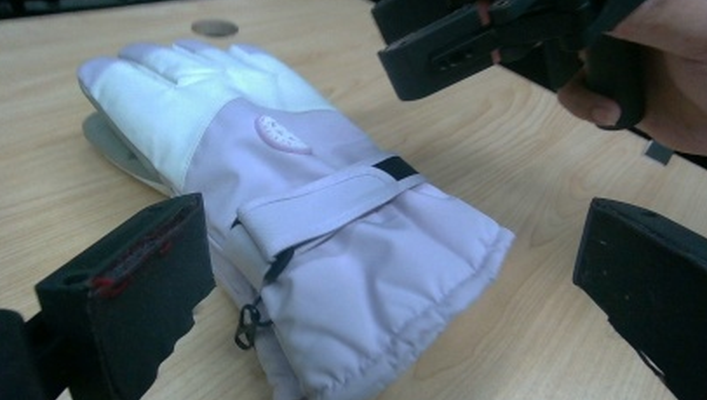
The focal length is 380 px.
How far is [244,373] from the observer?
171 millimetres

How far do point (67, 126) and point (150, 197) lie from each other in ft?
0.329

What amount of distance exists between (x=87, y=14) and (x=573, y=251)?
50.8 centimetres

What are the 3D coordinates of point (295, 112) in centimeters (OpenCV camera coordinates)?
(-3.2, -4.9, 21.0)

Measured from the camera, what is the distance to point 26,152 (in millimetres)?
245

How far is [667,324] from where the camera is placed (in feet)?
0.225

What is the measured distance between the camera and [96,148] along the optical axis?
0.256 metres

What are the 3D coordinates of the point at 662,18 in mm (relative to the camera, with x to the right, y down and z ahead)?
(108, -64, 130)

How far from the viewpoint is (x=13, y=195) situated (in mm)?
219

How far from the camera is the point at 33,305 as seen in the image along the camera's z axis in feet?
0.581

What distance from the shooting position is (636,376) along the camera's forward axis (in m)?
0.198

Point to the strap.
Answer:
(328, 204)

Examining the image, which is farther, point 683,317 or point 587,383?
point 587,383

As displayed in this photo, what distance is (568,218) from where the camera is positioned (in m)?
0.279

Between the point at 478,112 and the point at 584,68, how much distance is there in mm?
196

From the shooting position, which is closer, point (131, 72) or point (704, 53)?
point (704, 53)

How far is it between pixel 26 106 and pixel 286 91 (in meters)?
0.208

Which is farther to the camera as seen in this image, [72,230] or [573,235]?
[573,235]
